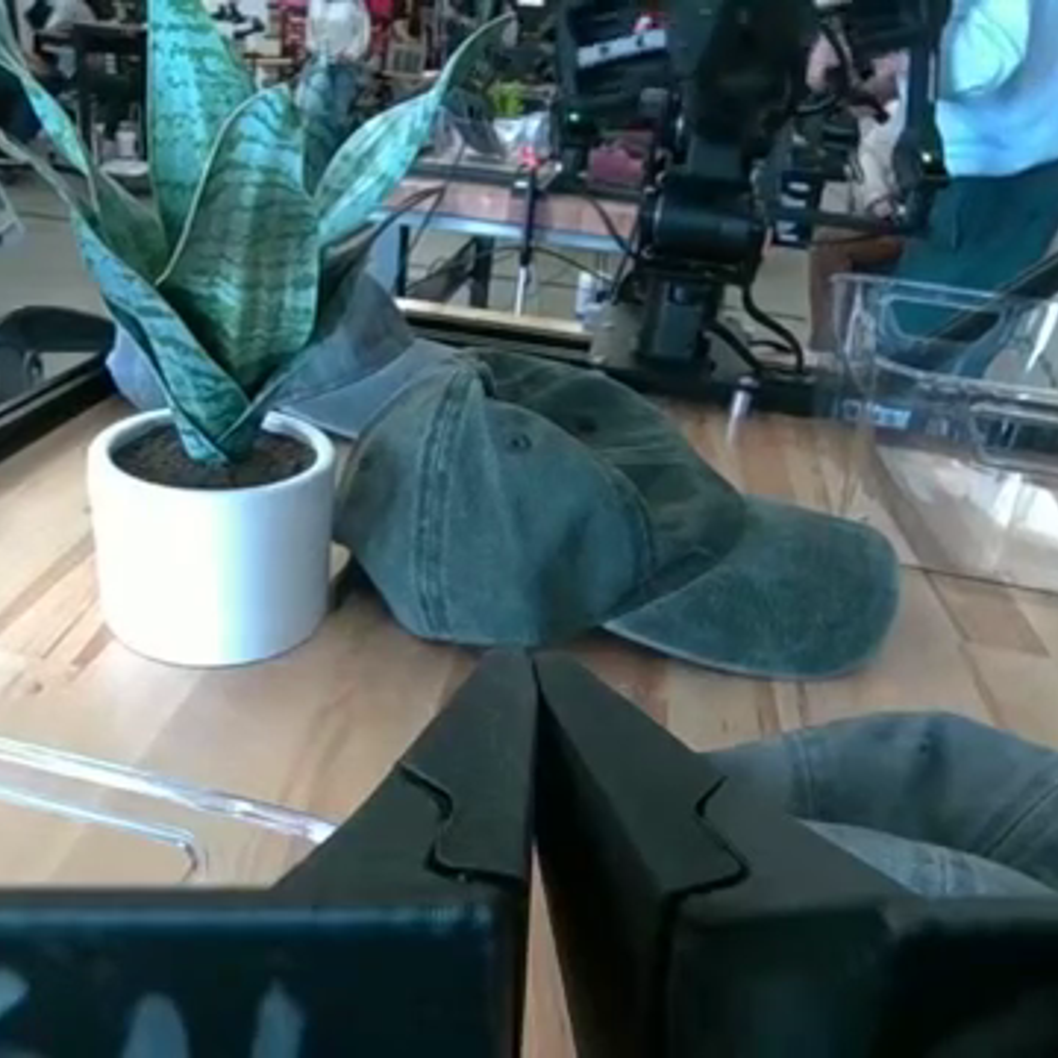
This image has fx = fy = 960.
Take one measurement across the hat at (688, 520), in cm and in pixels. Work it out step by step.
Actual size ≈ 24.5 cm
Edge pixels: (346, 484), (886, 541)
Apparent size = √((886 - 346)² + (541 - 484)²) = 543 px
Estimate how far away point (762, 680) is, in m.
0.391
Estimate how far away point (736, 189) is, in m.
0.650
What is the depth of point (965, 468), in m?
0.477
